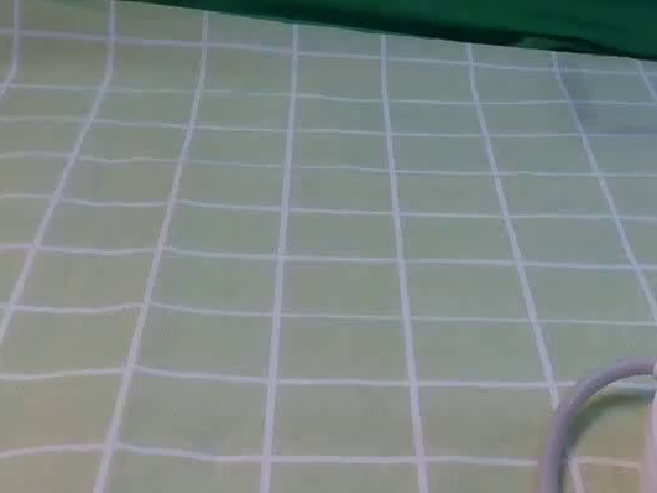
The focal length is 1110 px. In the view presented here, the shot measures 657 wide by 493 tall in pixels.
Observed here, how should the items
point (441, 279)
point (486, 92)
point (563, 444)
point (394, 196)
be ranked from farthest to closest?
point (486, 92) → point (394, 196) → point (441, 279) → point (563, 444)

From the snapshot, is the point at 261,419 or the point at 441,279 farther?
the point at 441,279

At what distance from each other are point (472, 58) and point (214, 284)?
0.850 feet

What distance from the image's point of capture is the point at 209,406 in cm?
36.3

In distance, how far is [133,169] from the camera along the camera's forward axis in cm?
50.4

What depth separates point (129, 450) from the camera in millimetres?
345

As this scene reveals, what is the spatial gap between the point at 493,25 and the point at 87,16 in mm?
227

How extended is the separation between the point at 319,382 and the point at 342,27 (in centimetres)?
32.3

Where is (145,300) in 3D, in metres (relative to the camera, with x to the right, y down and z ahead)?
(-0.067, 0.020, 0.416)

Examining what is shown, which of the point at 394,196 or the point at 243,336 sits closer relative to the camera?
the point at 243,336

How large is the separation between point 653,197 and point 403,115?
0.438ft

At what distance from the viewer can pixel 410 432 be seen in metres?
0.353

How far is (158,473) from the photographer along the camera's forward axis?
1.104ft

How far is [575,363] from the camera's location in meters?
0.386

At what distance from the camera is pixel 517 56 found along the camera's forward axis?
0.628 m

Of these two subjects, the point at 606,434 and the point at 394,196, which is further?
the point at 394,196

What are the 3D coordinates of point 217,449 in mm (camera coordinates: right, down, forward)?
(-34, 63, 346)

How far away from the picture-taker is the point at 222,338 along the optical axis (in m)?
0.396

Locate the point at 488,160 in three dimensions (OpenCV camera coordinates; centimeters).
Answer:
(7.4, -4.0, 51.8)

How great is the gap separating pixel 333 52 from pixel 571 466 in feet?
1.120

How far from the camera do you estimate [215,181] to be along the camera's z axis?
49.7 cm

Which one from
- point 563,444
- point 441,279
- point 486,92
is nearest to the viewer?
point 563,444

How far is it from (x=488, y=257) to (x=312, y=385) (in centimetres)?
10.9
